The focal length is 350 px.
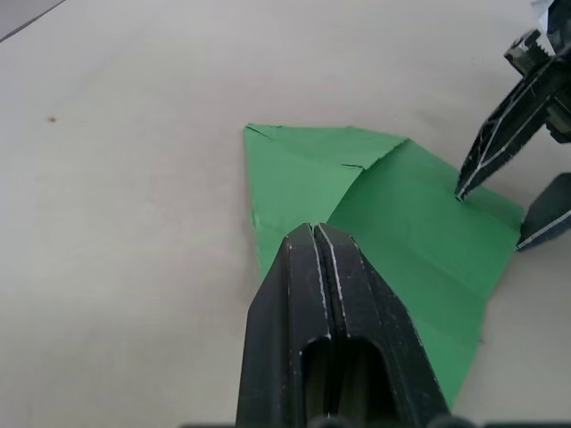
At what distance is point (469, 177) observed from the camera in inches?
6.63

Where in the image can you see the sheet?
(393, 206)

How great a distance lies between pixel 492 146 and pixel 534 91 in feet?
0.095

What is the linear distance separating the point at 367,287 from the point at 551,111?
0.484 feet

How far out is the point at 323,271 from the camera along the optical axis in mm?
69

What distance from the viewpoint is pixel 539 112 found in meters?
0.155

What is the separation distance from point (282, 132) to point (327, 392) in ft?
0.504

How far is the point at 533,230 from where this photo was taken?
16.3 centimetres

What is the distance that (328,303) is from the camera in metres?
0.062

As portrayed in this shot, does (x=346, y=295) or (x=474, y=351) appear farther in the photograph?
(x=474, y=351)

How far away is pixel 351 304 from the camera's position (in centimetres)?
6.2

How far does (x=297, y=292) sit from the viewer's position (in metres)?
0.063

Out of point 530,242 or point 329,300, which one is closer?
point 329,300

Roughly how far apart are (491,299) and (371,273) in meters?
0.113

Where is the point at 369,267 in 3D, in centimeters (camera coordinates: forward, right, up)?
(7.1, 1.7, -1.1)

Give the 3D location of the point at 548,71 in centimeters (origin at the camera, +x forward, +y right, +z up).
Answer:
(15.9, 12.1, 6.5)

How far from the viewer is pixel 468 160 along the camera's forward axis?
172 mm
